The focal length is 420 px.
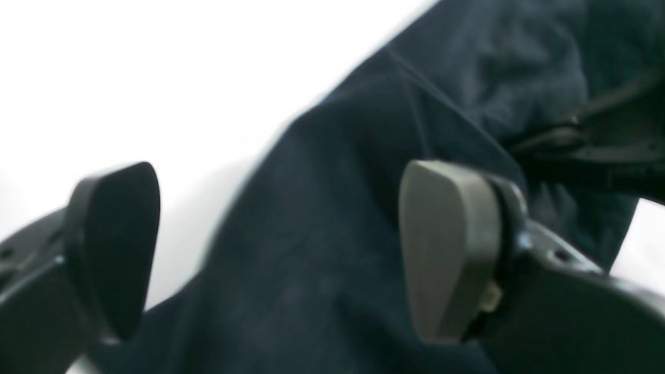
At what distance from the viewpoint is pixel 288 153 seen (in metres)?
0.206

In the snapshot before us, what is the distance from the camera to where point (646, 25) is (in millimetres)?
331

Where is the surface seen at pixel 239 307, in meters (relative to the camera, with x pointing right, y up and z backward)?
(-0.042, -0.055, -0.185)

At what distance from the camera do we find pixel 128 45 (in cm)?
19.4

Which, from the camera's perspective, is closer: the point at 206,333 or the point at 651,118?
the point at 206,333

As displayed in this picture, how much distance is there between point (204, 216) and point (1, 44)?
4.59 inches

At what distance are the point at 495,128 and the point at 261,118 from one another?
14.8 cm

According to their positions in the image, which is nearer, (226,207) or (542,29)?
(226,207)

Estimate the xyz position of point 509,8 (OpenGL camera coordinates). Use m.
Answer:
(0.111, 0.113, -0.287)

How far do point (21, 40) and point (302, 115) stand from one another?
132mm

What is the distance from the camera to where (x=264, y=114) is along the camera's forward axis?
0.210 meters

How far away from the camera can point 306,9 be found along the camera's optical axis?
0.231 metres

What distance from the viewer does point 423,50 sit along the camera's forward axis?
25.3 centimetres

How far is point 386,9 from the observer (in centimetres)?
24.9

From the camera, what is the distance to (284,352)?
189 millimetres

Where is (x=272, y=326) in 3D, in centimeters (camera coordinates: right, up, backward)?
(-2.8, -6.4, -18.9)

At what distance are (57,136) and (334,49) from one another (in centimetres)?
14.3

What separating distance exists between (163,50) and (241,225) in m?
0.092

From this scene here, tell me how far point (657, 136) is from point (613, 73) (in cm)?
9.5

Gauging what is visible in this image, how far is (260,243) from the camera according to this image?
194 mm

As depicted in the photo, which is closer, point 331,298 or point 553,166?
point 331,298
